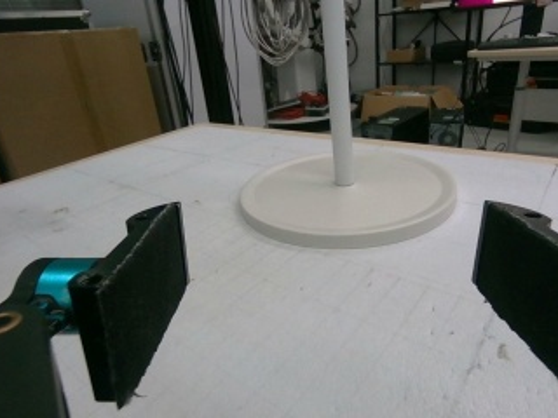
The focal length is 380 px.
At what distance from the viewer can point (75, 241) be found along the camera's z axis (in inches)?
14.02

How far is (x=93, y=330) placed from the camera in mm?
64

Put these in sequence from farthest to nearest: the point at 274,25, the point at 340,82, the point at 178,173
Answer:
the point at 274,25
the point at 178,173
the point at 340,82

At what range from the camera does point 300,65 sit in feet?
10.379

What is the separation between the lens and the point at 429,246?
0.279 m

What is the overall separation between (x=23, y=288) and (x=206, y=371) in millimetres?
145

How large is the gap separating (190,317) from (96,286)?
0.610ft

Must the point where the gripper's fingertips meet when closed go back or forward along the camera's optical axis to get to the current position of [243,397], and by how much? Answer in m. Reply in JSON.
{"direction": "forward", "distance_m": 0.070}

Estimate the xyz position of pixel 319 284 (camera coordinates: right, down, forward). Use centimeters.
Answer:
(2.8, 5.1, 25.3)

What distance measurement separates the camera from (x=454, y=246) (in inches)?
10.84

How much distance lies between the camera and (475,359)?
185 millimetres

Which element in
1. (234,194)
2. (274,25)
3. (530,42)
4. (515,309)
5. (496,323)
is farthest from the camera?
(274,25)

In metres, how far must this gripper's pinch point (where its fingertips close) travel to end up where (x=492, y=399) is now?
0.125

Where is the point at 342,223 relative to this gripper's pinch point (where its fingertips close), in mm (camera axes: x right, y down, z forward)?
(39, 5, 191)

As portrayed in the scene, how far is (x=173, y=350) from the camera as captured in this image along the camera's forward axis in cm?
21.5

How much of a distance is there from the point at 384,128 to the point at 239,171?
1.308 metres

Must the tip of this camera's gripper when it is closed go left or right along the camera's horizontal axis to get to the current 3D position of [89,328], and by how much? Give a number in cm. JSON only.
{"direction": "left", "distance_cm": 4.4}

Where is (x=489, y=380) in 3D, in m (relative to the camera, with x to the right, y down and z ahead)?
(0.098, 0.080, 0.173)

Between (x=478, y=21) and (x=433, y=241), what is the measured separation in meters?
3.013

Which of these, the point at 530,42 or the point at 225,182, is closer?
the point at 225,182

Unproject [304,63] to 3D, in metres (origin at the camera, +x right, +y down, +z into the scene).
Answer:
(0.215, -1.233, 3.195)

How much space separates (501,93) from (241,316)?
8.937 ft

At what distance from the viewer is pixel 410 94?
2211mm

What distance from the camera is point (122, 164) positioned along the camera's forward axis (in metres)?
0.566

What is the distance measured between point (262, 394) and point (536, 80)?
2685mm

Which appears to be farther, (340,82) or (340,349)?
(340,82)

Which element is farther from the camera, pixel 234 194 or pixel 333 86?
pixel 234 194
